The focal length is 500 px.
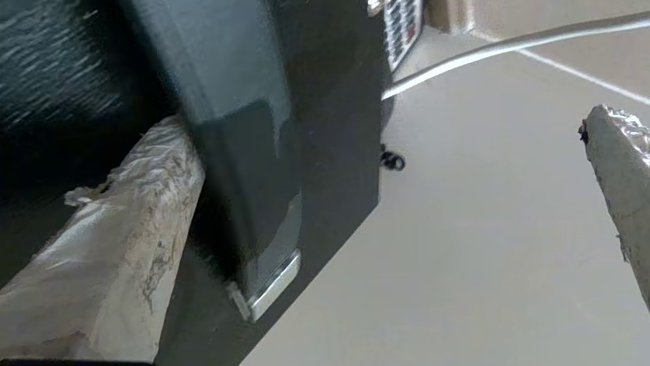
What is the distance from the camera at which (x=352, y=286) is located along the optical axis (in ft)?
1.48

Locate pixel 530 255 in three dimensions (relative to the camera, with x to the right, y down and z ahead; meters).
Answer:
(0.173, 0.061, 0.415)

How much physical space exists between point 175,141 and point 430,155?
0.39 metres

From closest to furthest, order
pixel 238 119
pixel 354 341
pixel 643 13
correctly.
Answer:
pixel 238 119 < pixel 643 13 < pixel 354 341

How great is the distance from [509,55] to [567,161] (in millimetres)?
122

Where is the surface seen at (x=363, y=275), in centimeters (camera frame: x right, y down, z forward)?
(3.6, 8.2, 45.2)

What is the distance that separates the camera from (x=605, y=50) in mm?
398

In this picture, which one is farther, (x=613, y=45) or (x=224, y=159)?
(x=613, y=45)

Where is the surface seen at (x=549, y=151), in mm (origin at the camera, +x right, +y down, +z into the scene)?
(203, -29, 439)

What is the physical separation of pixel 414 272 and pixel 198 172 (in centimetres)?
35.2

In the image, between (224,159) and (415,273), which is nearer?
(224,159)

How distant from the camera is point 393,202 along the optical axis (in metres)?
0.47

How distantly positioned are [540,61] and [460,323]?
25.8cm

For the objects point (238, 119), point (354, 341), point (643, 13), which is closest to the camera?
point (238, 119)

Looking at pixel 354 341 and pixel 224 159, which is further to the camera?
pixel 354 341

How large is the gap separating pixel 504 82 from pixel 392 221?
6.85 inches

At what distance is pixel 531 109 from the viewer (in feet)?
1.50

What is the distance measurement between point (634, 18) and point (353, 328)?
0.33 metres

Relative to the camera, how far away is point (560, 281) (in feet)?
1.31

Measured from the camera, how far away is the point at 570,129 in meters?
0.44

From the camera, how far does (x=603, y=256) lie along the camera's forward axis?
39.7 cm

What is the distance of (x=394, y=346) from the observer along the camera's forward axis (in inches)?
16.68

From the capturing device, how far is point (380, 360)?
16.64 inches
